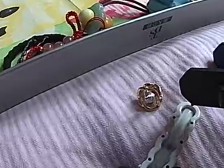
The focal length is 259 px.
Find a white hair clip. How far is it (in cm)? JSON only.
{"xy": [166, 149], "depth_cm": 11.7}
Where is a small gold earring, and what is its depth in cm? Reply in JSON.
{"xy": [150, 98], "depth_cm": 13.9}
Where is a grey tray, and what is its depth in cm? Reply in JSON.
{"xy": [73, 61], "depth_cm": 14.5}
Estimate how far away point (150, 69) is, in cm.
15.7
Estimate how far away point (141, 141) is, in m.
0.124
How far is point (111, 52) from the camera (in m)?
0.158
